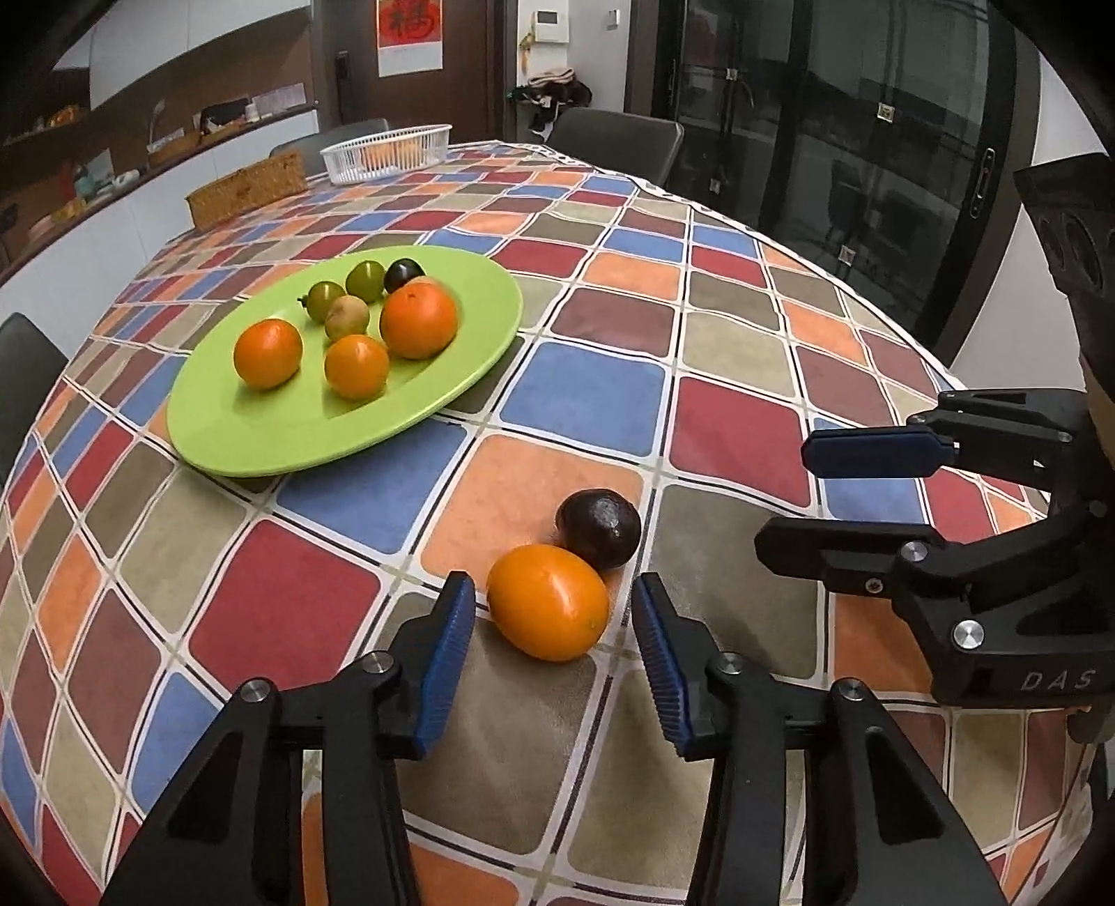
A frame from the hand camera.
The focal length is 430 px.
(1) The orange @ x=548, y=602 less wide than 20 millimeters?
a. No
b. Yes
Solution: a
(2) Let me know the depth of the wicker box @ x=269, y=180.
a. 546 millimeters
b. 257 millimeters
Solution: a
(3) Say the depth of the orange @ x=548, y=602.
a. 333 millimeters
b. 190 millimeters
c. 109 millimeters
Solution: c
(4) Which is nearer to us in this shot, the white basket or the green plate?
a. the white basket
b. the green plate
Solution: b
